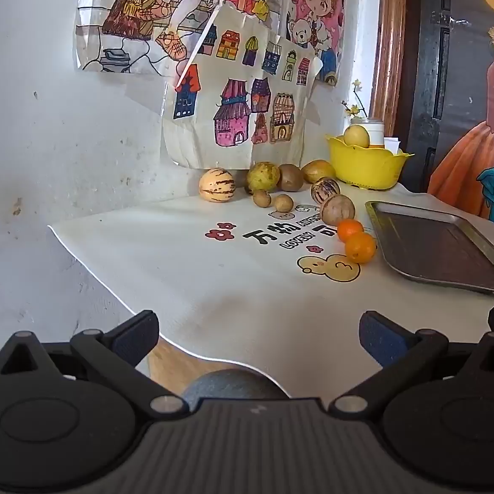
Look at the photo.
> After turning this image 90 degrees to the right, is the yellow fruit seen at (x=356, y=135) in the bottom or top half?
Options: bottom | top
bottom
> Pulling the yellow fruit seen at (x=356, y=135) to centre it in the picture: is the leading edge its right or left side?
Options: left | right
left
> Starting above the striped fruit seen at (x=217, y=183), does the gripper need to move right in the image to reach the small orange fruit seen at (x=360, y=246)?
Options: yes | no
yes
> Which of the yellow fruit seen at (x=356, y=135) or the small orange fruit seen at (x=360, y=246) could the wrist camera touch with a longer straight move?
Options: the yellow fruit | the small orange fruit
the yellow fruit
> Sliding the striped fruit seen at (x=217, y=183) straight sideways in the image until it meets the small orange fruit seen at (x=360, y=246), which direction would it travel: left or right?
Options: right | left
right
